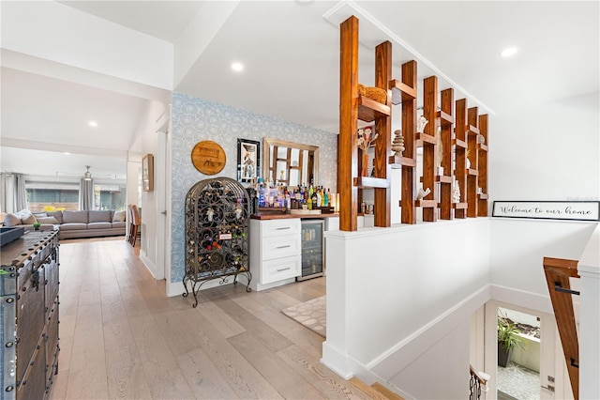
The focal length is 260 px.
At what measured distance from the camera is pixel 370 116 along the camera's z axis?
1934 mm

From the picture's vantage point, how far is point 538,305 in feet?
10.2

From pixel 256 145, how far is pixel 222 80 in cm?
107

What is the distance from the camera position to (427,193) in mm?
2350

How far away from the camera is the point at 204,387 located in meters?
1.45

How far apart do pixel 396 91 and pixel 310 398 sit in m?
2.14

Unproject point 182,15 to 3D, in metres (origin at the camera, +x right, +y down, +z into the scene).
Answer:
(-1.06, -1.65, 2.29)

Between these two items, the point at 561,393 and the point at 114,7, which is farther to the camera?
the point at 561,393

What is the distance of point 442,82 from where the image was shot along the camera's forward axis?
2662 mm

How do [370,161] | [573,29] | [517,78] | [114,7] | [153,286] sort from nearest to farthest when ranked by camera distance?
[573,29] → [114,7] → [517,78] → [153,286] → [370,161]

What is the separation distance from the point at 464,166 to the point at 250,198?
2.60 metres

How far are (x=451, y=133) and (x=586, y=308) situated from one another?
2261 millimetres

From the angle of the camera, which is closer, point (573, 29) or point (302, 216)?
point (573, 29)

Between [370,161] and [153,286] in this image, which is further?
[370,161]

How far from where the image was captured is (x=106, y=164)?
333 inches

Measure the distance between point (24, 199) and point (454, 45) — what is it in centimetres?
1361

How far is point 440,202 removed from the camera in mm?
2725

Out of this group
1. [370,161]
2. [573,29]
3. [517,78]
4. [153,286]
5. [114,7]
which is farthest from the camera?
[370,161]

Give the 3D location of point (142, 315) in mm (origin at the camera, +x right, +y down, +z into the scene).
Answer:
(-1442, 1055, 2348)

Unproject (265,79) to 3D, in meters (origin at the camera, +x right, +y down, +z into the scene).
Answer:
(-0.35, -1.22, 2.59)

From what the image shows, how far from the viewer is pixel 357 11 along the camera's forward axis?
1651 millimetres

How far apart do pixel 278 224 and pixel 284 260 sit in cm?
46

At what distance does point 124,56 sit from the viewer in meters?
2.47
